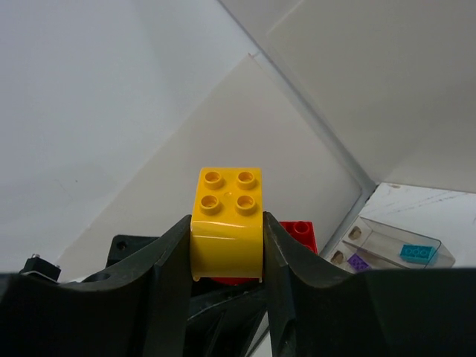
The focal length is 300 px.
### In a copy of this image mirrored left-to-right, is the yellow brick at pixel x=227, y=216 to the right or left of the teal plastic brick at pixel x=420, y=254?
right

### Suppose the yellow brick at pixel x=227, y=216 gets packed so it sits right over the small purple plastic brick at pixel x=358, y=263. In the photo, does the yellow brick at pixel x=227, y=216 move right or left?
right

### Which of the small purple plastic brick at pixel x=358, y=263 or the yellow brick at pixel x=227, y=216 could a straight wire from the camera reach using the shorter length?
the yellow brick

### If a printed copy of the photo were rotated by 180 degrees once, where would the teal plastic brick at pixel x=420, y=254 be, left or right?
left

